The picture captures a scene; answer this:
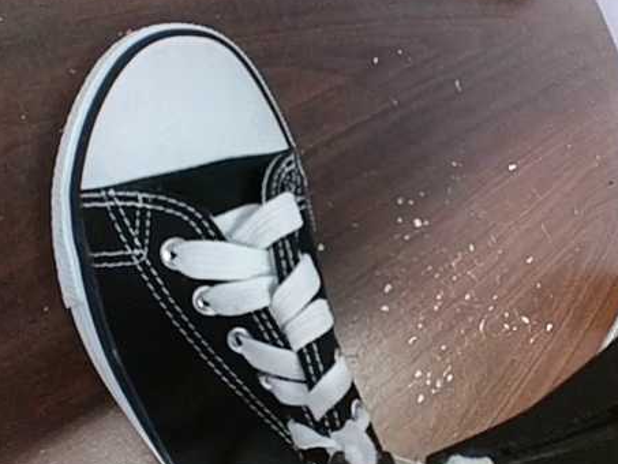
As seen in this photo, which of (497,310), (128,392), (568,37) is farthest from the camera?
(568,37)

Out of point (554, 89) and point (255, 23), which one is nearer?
point (255, 23)

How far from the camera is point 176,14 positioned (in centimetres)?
18.1

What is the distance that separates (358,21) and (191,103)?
138 millimetres

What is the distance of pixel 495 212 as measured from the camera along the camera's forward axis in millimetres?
272

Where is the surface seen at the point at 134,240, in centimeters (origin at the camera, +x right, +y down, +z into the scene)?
(-5.2, 0.3, 13.0)

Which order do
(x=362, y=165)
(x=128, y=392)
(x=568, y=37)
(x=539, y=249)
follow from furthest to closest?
(x=568, y=37) → (x=539, y=249) → (x=362, y=165) → (x=128, y=392)

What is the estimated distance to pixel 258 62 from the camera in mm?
199

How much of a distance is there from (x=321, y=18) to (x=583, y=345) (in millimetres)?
309

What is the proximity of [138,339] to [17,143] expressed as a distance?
85 mm

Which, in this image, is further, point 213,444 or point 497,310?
point 497,310

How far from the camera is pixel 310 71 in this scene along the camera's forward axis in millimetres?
213

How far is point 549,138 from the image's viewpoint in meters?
0.32

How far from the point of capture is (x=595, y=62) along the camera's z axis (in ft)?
1.35

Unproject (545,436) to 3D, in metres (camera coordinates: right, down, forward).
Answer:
(0.057, 0.051, 0.095)

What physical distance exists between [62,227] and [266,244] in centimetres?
6.5

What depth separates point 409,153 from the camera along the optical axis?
23.9cm

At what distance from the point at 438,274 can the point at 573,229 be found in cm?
16.8

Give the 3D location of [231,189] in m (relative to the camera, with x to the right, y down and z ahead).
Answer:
(-0.024, -0.013, 0.138)

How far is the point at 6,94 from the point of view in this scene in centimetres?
14.2

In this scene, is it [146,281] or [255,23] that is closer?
[146,281]

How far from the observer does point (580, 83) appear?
1.236 feet

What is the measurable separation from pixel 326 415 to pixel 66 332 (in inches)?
3.72
